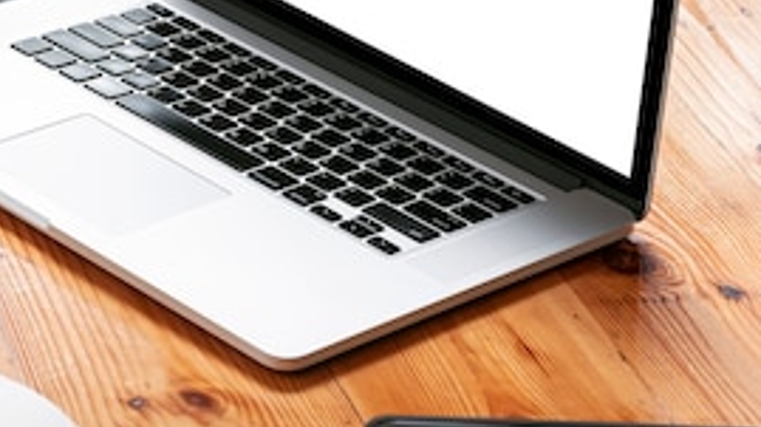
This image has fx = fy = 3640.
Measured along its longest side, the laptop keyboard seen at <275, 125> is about 0.25 meters.
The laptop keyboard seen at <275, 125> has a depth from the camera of 1.73 meters.
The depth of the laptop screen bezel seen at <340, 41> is 1.77 meters.
